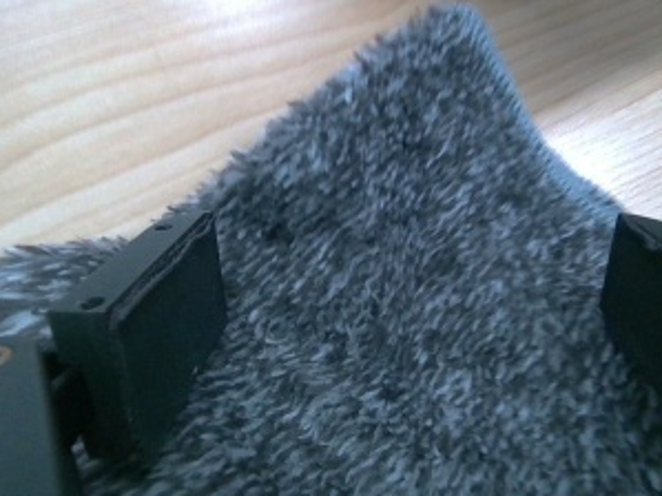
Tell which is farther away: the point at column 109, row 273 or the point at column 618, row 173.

the point at column 618, row 173

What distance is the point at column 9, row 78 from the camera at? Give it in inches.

about 6.1 inches

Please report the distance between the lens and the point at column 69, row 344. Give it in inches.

about 2.6 inches

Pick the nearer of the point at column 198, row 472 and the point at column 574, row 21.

the point at column 198, row 472

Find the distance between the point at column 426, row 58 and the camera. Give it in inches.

about 4.4 inches

